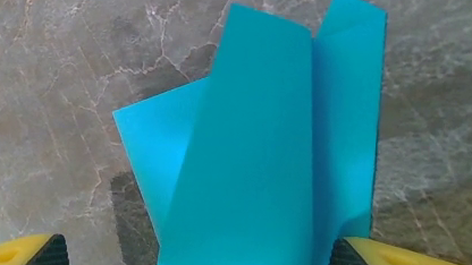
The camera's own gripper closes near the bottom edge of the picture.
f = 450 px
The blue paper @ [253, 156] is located 2.6 cm from the end effector's fingertips.
